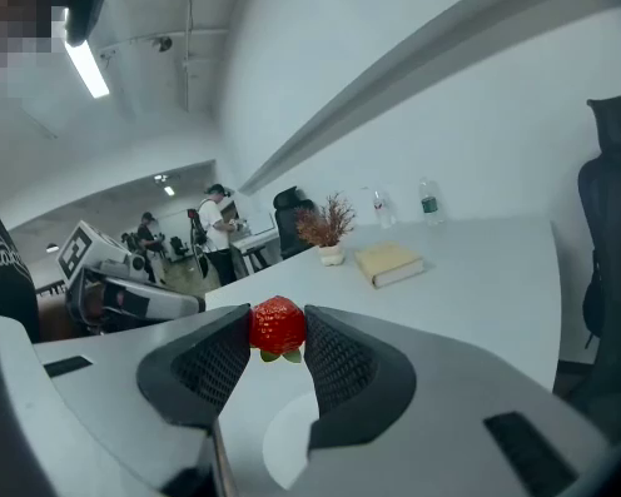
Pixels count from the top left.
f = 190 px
**What's the z-distance of the red strawberry from the camera? Answer in cm. Just the number.**
10.8

**Give me the depth of the point at (307, 139). Answer in cm. Just the number.**
126.3

**Depth estimate for the point at (233, 286), please. Answer in cm. Just the number.**
81.9

